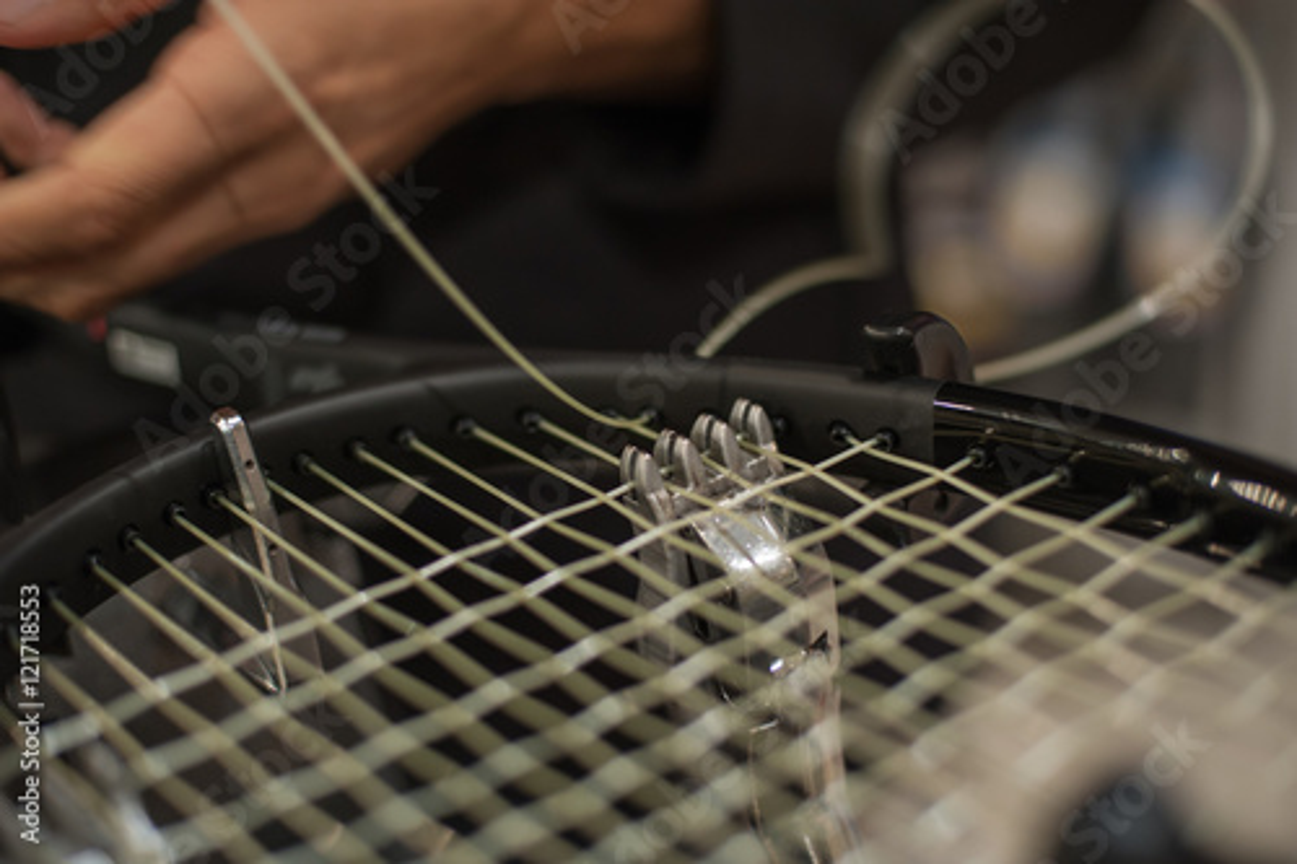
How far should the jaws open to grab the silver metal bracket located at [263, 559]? 1 centimetre.
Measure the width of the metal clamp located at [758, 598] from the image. 4 centimetres.
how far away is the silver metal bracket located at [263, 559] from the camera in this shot 46 centimetres.
